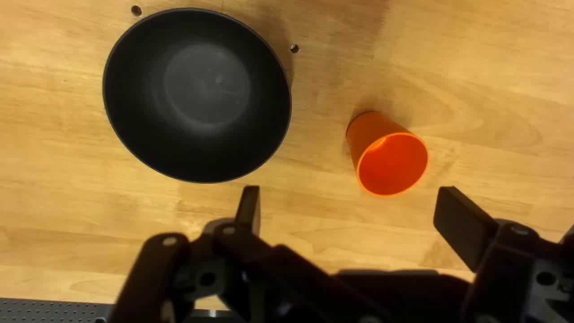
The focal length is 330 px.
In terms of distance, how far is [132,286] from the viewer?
0.287 feet

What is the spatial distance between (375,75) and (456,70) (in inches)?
3.81

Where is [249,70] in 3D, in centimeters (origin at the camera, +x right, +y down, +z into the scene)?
(-4.2, -10.1, 35.9)

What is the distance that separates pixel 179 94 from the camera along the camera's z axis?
1.199 ft

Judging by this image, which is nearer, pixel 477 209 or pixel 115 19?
pixel 477 209

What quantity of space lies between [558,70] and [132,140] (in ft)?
1.613

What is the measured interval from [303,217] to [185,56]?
265 millimetres

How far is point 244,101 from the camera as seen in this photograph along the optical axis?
377mm

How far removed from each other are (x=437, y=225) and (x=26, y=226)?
0.511 metres

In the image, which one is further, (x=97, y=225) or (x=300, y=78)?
(x=97, y=225)

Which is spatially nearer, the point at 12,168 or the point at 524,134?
the point at 12,168

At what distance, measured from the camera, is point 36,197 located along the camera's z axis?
0.419 m

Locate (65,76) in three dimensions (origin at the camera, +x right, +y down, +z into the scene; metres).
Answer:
(-0.236, -0.091, 0.348)

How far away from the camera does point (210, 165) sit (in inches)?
14.47

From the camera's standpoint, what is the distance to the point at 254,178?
0.436 m

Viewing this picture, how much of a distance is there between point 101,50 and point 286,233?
12.89 inches

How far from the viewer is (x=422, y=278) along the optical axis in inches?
3.69

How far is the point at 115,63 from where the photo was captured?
0.949ft

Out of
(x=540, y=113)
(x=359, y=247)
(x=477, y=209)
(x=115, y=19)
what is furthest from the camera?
(x=359, y=247)

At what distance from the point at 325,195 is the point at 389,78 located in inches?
6.93

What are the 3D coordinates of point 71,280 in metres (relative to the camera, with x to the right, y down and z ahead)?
(-0.328, 0.178, 0.499)

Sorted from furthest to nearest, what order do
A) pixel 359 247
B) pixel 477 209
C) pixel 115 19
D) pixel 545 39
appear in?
pixel 359 247
pixel 545 39
pixel 115 19
pixel 477 209

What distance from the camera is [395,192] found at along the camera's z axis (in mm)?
365
